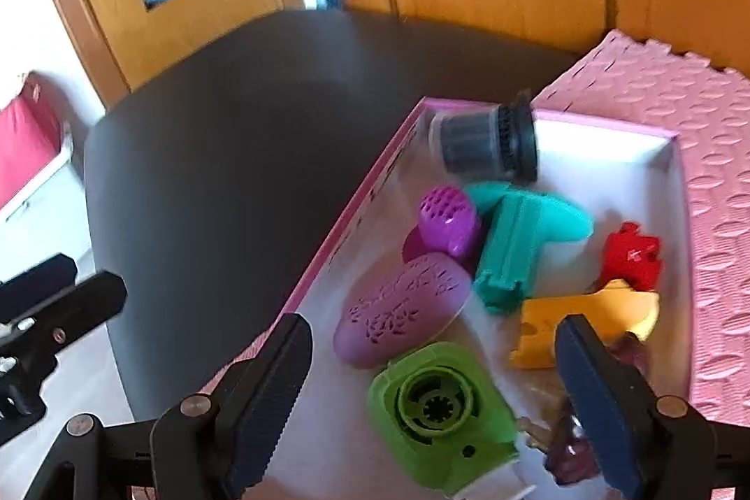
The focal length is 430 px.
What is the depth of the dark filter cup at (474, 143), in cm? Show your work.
Real span ≈ 6.4 cm
Edges: (434, 147), (537, 139)
Span in pixels = sqrt((537 - 434)^2 + (147 - 139)^2) = 103 px
Distance = focal length * real span / span in pixels = 430 * 6.4 / 103 = 26.7 cm
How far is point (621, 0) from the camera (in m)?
0.404
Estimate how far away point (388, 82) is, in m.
0.475
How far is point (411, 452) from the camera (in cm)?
14.0
